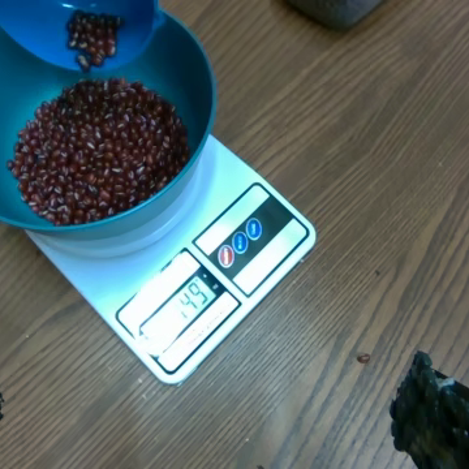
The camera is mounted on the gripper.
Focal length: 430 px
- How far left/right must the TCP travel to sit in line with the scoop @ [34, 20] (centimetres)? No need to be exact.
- 11 centimetres left.
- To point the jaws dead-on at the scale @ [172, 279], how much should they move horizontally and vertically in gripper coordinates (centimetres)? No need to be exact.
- Move 2 centimetres left and 8 centimetres down.
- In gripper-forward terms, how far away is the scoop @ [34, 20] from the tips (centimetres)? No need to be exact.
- It's 23 centimetres.
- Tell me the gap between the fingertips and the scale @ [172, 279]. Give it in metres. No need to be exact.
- Around 0.20 metres to the scale @ [172, 279].
